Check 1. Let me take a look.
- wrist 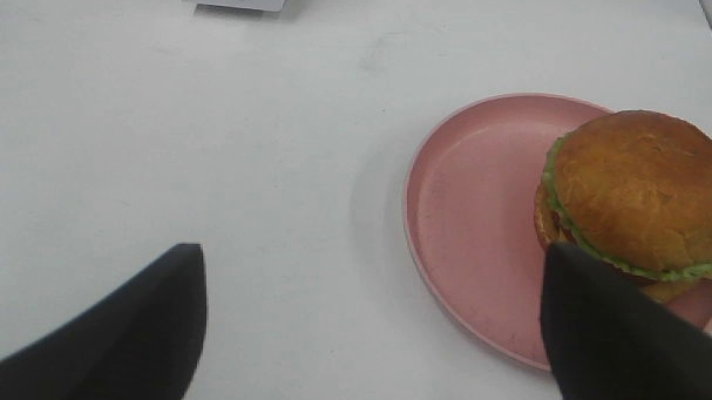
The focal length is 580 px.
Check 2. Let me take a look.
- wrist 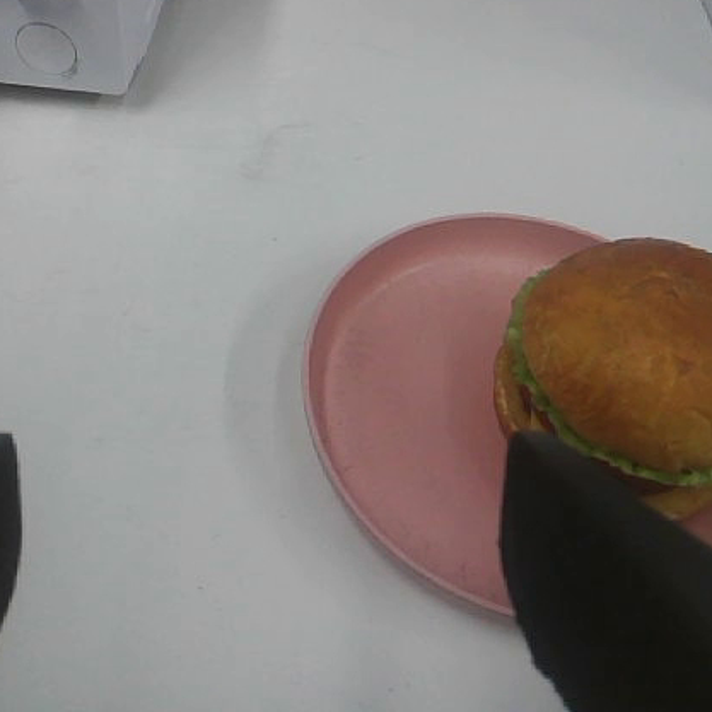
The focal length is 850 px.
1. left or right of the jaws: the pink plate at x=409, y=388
right
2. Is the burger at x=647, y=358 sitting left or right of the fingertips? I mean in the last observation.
right
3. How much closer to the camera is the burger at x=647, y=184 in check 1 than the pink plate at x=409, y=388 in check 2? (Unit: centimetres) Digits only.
9.3
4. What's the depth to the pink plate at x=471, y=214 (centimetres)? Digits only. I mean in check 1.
39.9
